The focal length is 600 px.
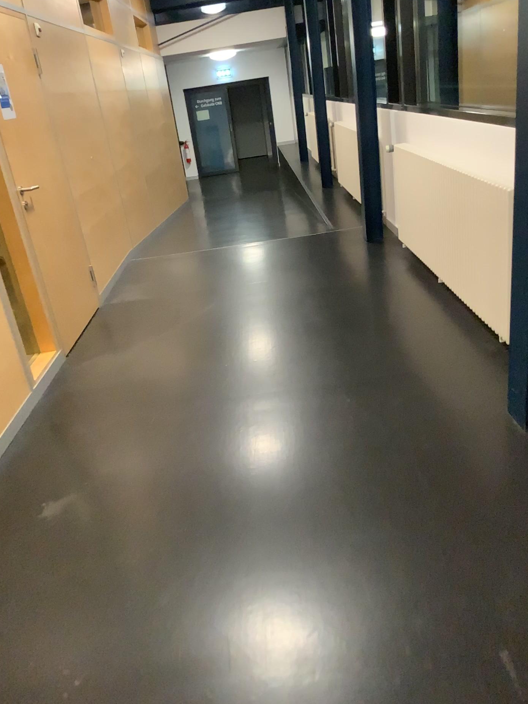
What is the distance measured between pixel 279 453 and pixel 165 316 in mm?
2056

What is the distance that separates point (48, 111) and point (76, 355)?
174 centimetres

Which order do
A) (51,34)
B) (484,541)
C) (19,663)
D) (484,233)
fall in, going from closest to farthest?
(19,663)
(484,541)
(484,233)
(51,34)

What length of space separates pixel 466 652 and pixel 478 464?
2.70ft

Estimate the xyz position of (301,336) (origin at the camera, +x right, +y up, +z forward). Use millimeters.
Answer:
(224, 94, 3604)

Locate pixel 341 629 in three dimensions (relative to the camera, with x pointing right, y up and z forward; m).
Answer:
(0.21, -0.76, 1.68)

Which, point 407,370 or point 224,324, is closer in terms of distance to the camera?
point 407,370

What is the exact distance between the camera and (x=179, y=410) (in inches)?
117

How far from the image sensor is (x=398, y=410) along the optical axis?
268cm

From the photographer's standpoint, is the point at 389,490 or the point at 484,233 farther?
the point at 484,233

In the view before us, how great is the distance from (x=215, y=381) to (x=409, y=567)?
1.61 m

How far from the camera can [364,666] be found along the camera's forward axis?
157cm

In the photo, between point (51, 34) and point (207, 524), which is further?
point (51, 34)

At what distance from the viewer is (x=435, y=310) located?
3694mm

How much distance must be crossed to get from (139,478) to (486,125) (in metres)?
2.44

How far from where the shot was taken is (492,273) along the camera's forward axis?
9.32 feet

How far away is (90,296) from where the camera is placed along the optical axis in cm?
449

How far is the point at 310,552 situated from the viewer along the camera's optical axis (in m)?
1.97

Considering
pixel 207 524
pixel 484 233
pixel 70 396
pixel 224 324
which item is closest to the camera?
pixel 207 524

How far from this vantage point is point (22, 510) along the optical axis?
2389mm

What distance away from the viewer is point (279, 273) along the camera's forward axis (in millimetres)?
4808

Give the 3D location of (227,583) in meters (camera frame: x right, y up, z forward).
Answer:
(-0.11, -0.72, 1.90)

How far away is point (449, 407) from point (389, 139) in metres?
3.02
